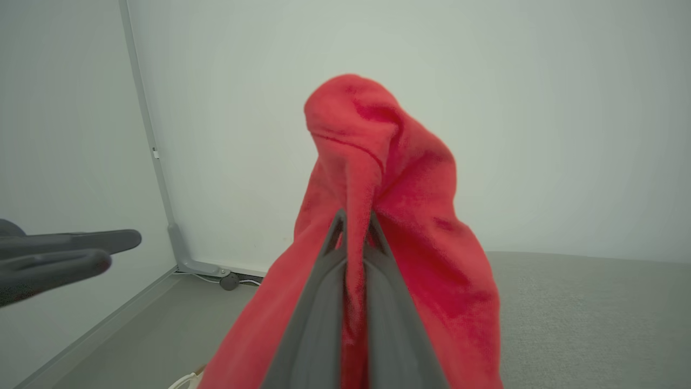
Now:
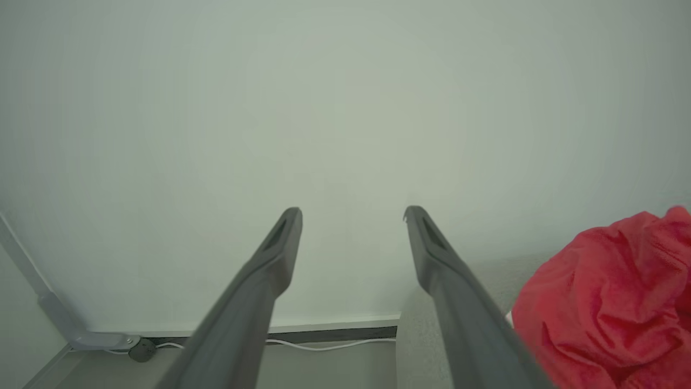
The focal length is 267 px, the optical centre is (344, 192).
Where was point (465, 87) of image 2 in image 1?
[515, 129]
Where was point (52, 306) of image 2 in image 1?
[174, 234]
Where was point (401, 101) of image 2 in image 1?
[466, 131]
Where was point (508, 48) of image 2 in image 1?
[550, 106]
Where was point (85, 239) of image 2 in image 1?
[215, 189]
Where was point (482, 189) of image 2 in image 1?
[516, 205]
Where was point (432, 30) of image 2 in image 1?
[497, 87]
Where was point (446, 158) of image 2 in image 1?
[492, 176]
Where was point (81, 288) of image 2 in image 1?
[198, 225]
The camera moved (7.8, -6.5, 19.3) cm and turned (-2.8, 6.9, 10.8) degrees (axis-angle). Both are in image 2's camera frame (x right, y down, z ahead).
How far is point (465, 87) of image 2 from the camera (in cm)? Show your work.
Same point in image 1: (515, 129)
Lens distortion: small
Without the rotation = (515, 129) rotated by (2.8, -6.9, -10.8) degrees = (460, 93)
Disparity in y = 93 − 87 = 6 px, too small to triangulate
Depth by eye ≈ 40.2 cm
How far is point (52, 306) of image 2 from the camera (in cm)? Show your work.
Same point in image 1: (174, 234)
Lens distortion: too large to triangulate
Depth by eye ≈ 58.4 cm
